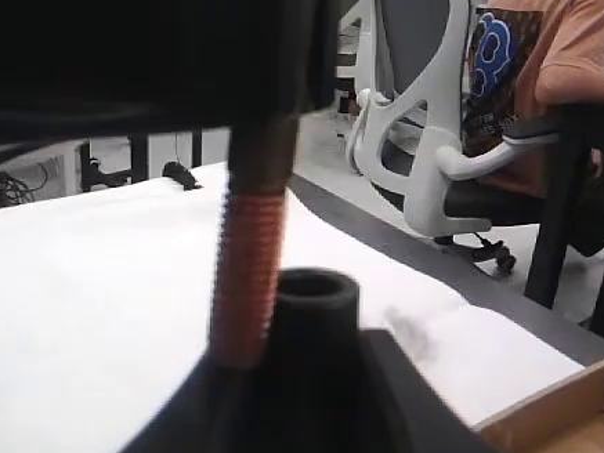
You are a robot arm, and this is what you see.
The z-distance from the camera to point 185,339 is 55.7 cm.
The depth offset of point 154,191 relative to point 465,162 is -73.3 cm.
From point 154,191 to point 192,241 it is 13.6 cm.
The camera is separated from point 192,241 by 70.7 cm.
